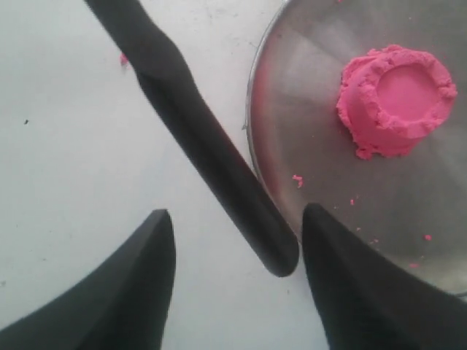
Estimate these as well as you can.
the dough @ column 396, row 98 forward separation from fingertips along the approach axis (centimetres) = 13.7
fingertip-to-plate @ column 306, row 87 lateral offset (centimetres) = right: 5.8
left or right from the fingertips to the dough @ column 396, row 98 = right
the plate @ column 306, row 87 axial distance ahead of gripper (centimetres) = 16.6
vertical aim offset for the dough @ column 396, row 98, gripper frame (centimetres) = up: 2.5
